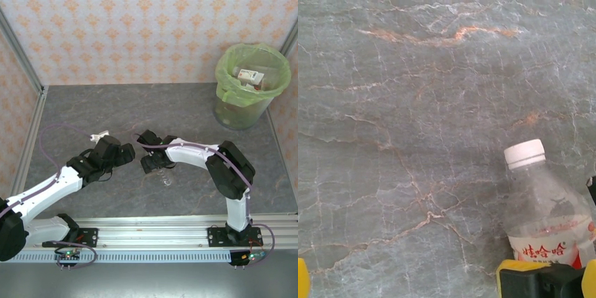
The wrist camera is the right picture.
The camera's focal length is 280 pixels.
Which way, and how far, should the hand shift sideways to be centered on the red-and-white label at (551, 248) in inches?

3.0 inches right

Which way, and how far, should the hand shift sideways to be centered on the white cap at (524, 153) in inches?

2.5 inches right

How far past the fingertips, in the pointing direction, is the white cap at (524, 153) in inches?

5.5 inches

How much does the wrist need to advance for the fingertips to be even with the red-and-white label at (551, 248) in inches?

3.4 inches

